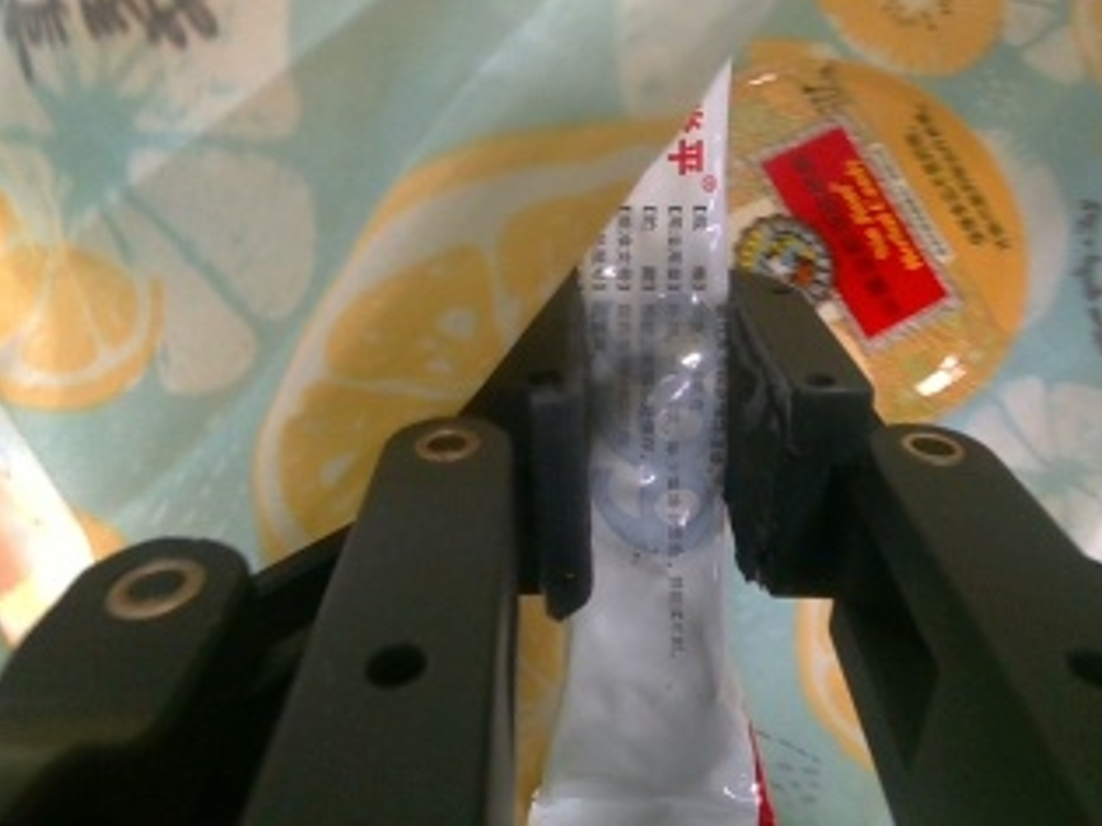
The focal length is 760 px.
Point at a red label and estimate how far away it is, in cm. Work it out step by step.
Position in the image: (876, 232)
Opposite edges: (802, 140), (909, 320)
Apparent size = √((909 - 802)² + (320 - 140)²) = 209 px
Actual size ≈ 3.7 cm
Distance from the camera = focal length × actual size / apparent size = 760 × 3.7 / 209 = 13.5 cm
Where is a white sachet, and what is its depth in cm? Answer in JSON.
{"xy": [652, 687], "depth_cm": 9.8}
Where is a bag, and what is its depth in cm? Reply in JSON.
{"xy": [659, 428], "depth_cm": 9.4}
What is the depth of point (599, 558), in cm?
10.0
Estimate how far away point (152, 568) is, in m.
0.062
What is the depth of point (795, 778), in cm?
13.3
